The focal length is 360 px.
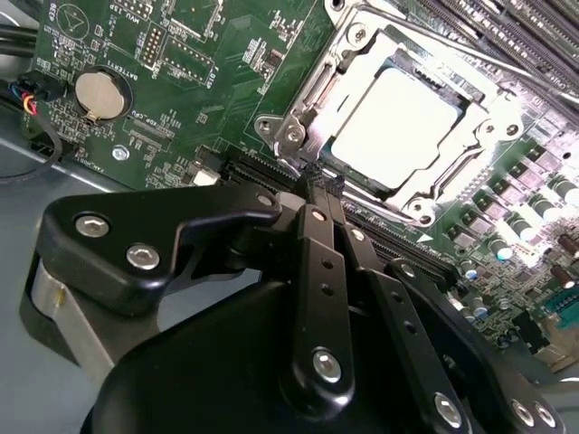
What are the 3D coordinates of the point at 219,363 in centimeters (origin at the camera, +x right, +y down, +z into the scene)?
(-1.2, 2.6, 6.2)

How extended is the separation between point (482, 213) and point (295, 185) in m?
0.10

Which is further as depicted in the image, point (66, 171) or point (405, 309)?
point (66, 171)

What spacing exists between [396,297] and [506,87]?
0.11m

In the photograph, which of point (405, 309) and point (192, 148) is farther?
point (192, 148)

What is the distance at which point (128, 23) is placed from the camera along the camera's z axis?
5.47 inches

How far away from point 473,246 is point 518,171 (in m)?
0.05

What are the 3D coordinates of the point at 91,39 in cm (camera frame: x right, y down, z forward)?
(-7.9, -7.1, 14.2)

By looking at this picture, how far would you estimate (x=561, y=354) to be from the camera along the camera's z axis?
200 millimetres

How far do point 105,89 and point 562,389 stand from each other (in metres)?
0.27

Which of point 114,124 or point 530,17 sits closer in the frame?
point 530,17

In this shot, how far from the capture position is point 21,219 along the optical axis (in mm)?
140

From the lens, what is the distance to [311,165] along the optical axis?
15.8 cm

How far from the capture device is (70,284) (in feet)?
0.23

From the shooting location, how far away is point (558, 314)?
0.21 meters

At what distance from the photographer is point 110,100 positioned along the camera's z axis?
14.9cm

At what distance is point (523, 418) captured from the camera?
7.5 cm

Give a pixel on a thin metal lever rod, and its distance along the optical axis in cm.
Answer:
(507, 66), 14.2 cm

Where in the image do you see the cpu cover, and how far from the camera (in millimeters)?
(318, 98), 147 millimeters
